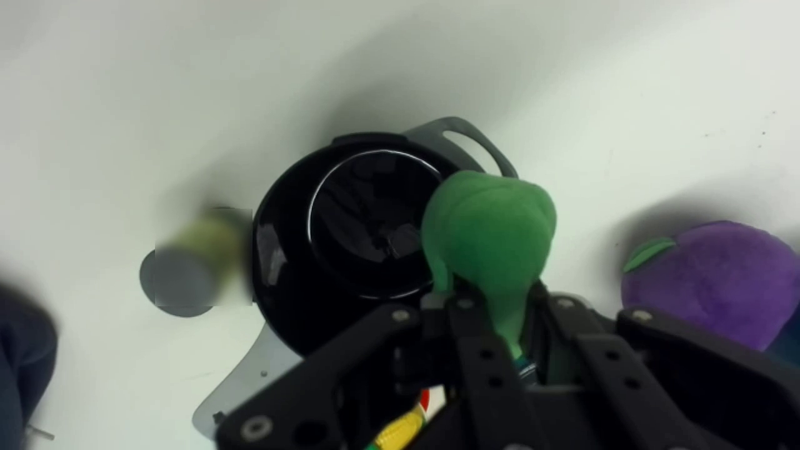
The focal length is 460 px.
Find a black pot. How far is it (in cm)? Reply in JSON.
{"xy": [337, 264], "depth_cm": 28.7}
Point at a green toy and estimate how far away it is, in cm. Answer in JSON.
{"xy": [487, 232], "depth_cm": 14.7}
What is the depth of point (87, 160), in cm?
29.0
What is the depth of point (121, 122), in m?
0.279
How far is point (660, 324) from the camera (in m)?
0.116
